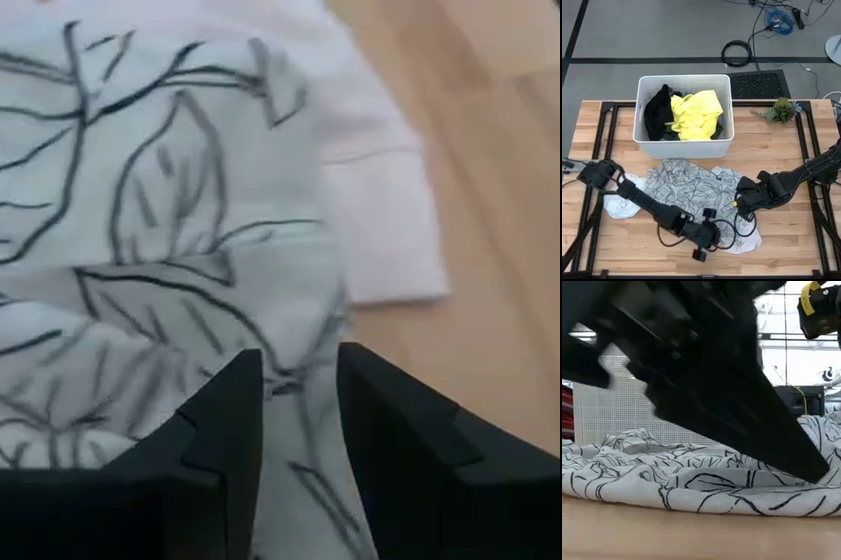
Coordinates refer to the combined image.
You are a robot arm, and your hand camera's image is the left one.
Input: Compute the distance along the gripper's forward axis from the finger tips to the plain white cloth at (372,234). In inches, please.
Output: around 1.6 inches
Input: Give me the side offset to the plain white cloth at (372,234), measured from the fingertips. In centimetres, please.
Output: right by 2.3 centimetres
